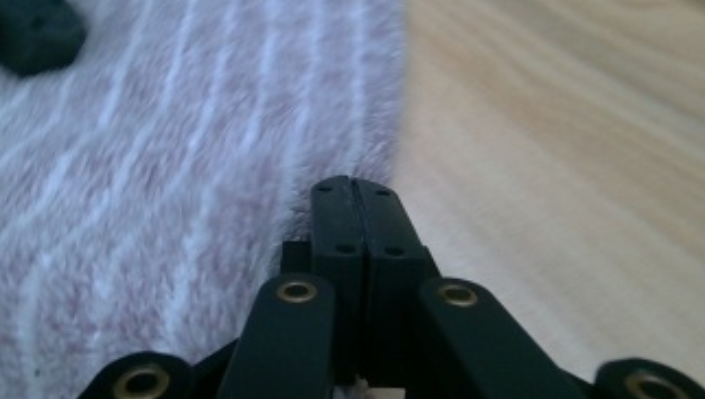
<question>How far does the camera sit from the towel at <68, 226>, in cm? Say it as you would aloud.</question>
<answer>nine centimetres</answer>
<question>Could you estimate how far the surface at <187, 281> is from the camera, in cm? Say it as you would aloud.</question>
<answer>nine centimetres</answer>
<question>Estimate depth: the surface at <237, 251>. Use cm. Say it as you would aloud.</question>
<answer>ten centimetres</answer>
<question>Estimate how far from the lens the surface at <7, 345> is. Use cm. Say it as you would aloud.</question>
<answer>eight centimetres</answer>
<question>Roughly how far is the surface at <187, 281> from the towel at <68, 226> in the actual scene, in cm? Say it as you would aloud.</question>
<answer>three centimetres</answer>
